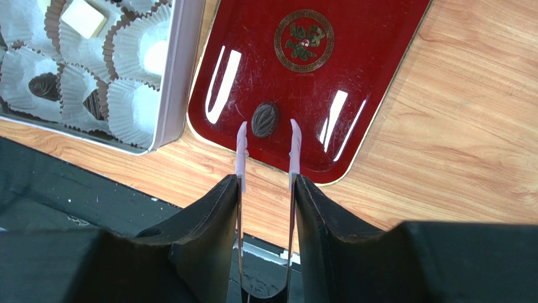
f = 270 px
If the dark oval chocolate at pixel (264, 122) got shoved toward the dark ribbed chocolate at pixel (90, 103), would it move to the right from the camera's view?
Answer:
no
To shift the view from the dark oval chocolate at pixel (264, 122) toward the dark ribbed chocolate at pixel (90, 103), should the camera pan left or right?
Answer:
left
